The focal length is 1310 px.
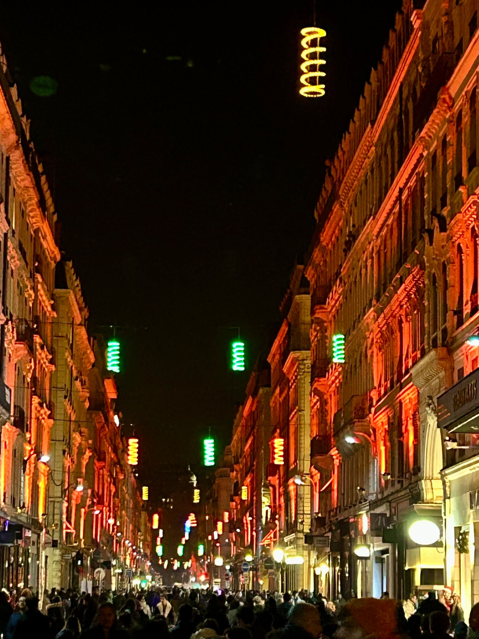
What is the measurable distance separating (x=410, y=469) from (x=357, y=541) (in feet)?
39.8

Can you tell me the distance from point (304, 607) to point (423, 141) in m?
32.5

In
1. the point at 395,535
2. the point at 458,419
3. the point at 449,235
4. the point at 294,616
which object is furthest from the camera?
the point at 395,535

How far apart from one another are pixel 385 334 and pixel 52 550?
35.8 m

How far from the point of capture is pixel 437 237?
38469 millimetres

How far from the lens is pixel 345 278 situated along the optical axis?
63.8 metres

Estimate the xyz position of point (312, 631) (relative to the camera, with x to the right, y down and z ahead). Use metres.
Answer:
(0.56, 2.39, 10.03)

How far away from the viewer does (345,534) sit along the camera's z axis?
60.4 m

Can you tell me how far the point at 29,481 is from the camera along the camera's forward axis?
66.3m

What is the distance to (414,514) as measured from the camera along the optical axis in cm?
4100

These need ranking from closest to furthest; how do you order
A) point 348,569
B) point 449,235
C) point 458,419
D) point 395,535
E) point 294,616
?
point 294,616 < point 458,419 < point 449,235 < point 395,535 < point 348,569

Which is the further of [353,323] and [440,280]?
[353,323]

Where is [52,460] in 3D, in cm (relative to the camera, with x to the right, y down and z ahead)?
(-1126, 845, 7881)

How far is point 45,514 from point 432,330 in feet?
129

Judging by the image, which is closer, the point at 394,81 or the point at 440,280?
the point at 440,280

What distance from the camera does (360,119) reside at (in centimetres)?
5931

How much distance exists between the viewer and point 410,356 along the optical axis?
45.4 metres

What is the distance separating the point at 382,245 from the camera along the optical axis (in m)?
52.7

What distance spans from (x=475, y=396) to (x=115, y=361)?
12337 millimetres

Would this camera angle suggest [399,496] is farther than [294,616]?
Yes

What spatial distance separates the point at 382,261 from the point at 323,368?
66.5 feet

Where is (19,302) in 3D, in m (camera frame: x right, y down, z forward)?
(-10.08, -0.78, 60.06)

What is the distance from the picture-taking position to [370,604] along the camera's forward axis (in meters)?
9.22
